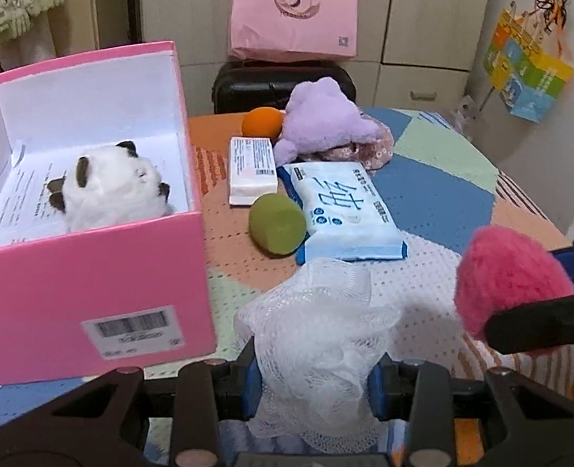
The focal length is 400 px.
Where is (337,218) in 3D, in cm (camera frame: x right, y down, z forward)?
(3.8, -1.2, 29.6)

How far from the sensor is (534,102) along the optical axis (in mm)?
808

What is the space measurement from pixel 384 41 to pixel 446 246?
97.2 cm

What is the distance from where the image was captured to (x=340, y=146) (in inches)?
14.77

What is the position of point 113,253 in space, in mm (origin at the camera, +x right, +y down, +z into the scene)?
(-72, 7, 154)

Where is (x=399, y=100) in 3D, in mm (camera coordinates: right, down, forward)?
(362, -438, 1223)

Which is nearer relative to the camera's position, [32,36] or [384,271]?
[384,271]

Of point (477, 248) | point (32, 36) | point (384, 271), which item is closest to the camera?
point (477, 248)

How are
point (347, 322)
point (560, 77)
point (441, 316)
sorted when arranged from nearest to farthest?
point (347, 322) → point (441, 316) → point (560, 77)

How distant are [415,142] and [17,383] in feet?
1.485

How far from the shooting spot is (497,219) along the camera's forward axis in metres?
0.345

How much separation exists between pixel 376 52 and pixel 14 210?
1.075 metres

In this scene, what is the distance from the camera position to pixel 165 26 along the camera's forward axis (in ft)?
3.066

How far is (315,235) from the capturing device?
11.13 inches

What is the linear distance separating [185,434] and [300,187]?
271 mm

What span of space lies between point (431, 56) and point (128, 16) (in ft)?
3.239

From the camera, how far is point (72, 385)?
20.2 cm

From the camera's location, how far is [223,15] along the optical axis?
94.6 centimetres

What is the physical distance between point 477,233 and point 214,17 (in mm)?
1006

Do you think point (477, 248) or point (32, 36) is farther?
point (32, 36)

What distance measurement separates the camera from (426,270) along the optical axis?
290 millimetres

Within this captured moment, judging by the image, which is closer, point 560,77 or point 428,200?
point 428,200

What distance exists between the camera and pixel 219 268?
282 millimetres
